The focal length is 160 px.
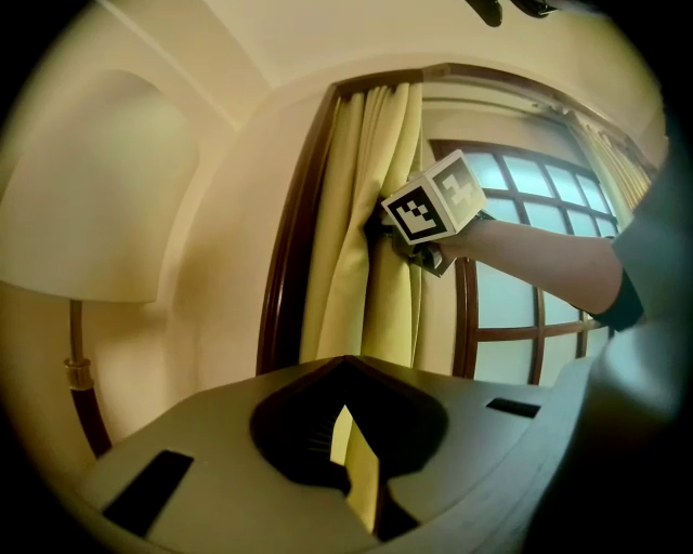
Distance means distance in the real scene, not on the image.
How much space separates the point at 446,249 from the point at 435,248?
16 millimetres

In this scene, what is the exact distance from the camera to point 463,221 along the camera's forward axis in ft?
0.458

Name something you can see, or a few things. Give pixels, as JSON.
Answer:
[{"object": "curtain", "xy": [374, 238]}]

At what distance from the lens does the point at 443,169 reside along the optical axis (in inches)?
4.89

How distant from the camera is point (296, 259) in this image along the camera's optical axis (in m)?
0.290

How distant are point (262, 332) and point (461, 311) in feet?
1.703

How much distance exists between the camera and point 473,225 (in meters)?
0.162

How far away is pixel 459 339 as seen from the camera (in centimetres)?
40.4

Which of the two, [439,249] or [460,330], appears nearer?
[439,249]

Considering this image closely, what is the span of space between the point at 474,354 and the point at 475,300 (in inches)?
6.45

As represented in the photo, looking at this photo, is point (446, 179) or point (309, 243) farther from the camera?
point (309, 243)

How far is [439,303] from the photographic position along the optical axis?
438 millimetres

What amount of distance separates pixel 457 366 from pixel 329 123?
811 millimetres

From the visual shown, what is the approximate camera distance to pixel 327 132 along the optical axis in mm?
376

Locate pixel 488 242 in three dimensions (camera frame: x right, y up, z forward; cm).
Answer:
(16.6, 3.5, 14.9)

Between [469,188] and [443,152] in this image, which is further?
[443,152]

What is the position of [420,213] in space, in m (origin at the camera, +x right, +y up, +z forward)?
(0.081, 0.063, 0.157)

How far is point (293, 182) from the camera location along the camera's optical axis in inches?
12.39
